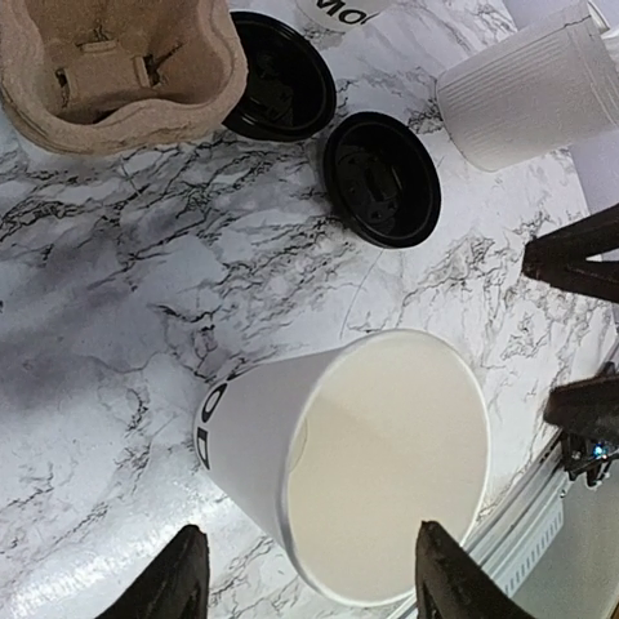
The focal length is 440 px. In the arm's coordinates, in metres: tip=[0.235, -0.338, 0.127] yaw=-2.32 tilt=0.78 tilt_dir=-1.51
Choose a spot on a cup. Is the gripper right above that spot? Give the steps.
Cup: pixel (277, 444)
Where the gripper would land: (289, 532)
Gap right in the image ≈ -0.001 m
Gap up in the image ≈ 0.024 m
Image right, in the arm's axes = (cos(yaw), sin(yaw)) = (cos(-2.32), sin(-2.32)) = (-0.681, -0.732)
Image up, in the arm's axes = (-sin(yaw), cos(yaw)) = (0.732, -0.681)
Move = gap right × image right + gap up × image up = -0.001 × (-0.681, -0.732) + 0.024 × (0.732, -0.681) = (0.018, -0.016) m
New position = tip + move = (0.235, -0.338) + (0.018, -0.016) = (0.253, -0.354) m
Distance to move = √(0.018² + (-0.016)²) = 0.024 m
Lined up (within 0.02 m)? 0.024 ≥ 0.02, so no
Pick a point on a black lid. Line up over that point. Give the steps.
Black lid: pixel (289, 99)
Where the gripper would land: (289, 532)
Gap right in the image ≈ 0.064 m
Gap up in the image ≈ 0.200 m
Image right, in the arm's axes = (cos(yaw), sin(yaw)) = (cos(-2.32), sin(-2.32)) = (-0.681, -0.732)
Image up, in the arm's axes = (-sin(yaw), cos(yaw)) = (0.732, -0.681)
Move = gap right × image right + gap up × image up = 0.064 × (-0.681, -0.732) + 0.200 × (0.732, -0.681) = (0.103, -0.183) m
New position = tip + move = (0.235, -0.338) + (0.103, -0.183) = (0.338, -0.521) m
Distance to move = √(0.103² + (-0.183)²) = 0.210 m
Lined up before moving (within 0.02 m)? 0.210 ≥ 0.02, so no
